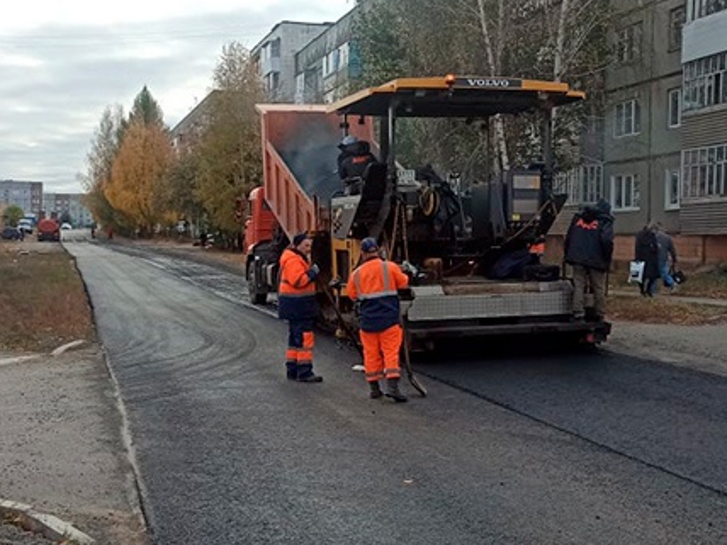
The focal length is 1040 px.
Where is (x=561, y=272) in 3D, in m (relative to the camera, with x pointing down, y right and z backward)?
(0.00, 2.34, -12.58)

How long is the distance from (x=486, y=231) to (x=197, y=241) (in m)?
54.7

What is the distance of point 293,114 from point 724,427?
1086 centimetres

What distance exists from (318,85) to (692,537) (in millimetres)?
54494

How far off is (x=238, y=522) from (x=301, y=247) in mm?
5874

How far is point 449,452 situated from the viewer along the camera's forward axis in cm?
749

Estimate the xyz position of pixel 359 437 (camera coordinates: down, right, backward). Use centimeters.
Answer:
(127, -3, -803)

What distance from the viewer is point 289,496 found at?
249 inches

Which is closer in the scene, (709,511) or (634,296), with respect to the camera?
(709,511)

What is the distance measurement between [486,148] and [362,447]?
8.05 metres

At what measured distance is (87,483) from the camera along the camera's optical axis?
667 cm

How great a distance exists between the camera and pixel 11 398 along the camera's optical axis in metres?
10.1

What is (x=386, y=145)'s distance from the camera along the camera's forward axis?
1258 centimetres

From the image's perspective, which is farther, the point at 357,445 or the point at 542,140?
the point at 542,140

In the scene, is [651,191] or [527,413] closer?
[527,413]

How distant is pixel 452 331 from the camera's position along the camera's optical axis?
11.5 m

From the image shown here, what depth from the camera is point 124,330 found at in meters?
16.6

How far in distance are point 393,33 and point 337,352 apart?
61.3 ft

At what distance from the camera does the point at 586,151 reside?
35.8 metres

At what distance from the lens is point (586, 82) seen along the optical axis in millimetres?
30221

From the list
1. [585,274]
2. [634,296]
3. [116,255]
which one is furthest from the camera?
[116,255]

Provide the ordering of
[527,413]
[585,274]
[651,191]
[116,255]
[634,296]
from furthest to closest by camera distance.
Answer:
[116,255] → [651,191] → [634,296] → [585,274] → [527,413]

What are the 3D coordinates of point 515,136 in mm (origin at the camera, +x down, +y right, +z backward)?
(-2086, 2324, -16213)
